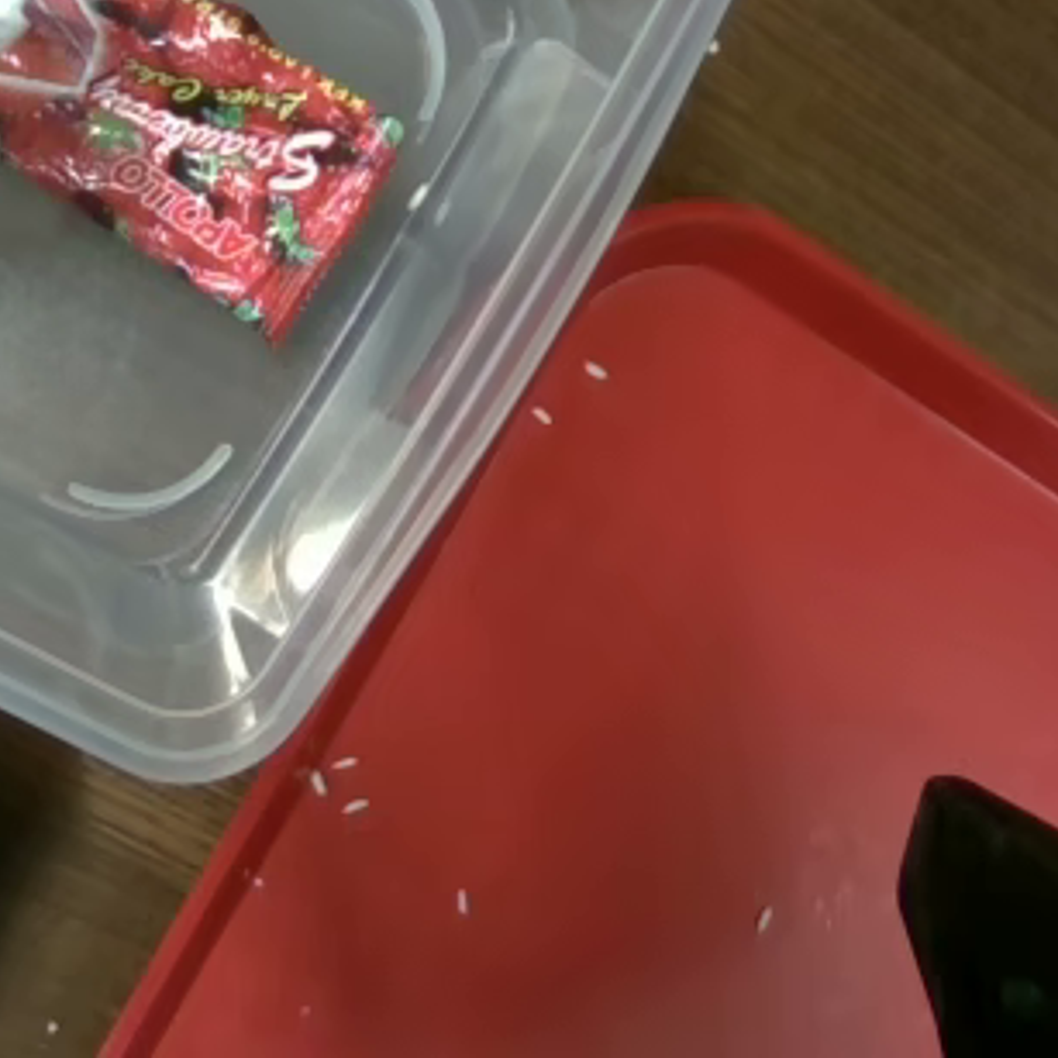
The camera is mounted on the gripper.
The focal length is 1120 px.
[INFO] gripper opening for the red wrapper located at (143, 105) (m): 0.054
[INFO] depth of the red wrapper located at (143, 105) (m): 0.234
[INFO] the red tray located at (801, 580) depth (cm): 29.4
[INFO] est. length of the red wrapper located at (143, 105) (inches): 3.1
